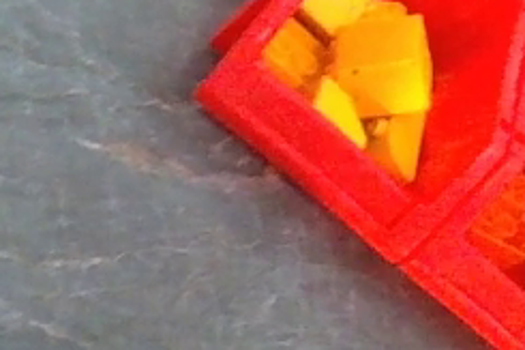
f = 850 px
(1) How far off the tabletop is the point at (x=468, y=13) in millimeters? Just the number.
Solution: 44
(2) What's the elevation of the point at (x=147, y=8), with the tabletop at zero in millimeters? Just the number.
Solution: 0
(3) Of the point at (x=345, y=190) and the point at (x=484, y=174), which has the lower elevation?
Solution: point at (x=345, y=190)
